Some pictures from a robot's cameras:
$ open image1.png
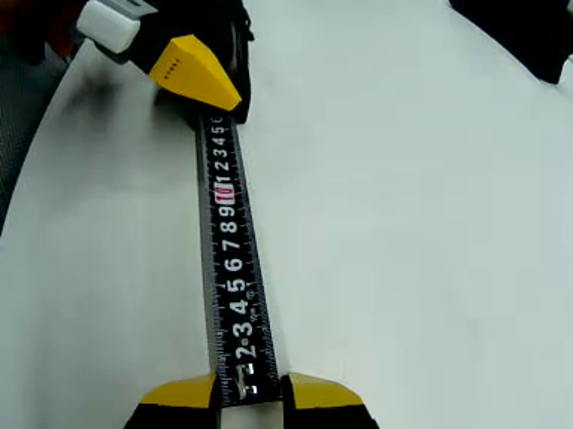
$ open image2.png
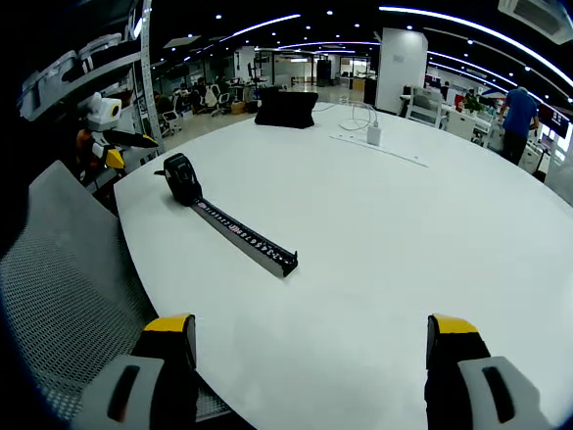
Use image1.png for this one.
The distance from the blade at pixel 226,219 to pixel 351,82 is 164 mm.
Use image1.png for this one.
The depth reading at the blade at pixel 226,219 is 148 mm.
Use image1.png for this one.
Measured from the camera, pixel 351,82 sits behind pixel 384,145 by 36 mm.
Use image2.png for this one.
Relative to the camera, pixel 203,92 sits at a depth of 4384 mm.
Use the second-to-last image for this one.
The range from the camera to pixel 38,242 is 146 mm.
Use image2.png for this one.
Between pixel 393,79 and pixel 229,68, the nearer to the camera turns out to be pixel 393,79.
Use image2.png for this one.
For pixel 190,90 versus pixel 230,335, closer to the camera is pixel 230,335.
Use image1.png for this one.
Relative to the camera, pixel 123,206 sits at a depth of 163 mm.
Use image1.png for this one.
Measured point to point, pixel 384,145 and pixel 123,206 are 168 mm apart.
